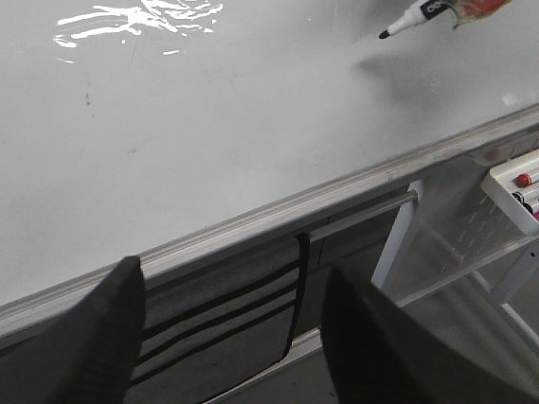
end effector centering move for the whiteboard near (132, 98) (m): 0.062 left, 0.005 up
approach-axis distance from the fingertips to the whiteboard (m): 0.188
